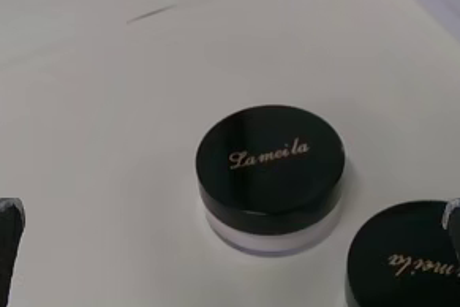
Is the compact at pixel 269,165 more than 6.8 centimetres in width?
no
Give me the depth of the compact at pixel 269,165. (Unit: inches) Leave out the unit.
8.6
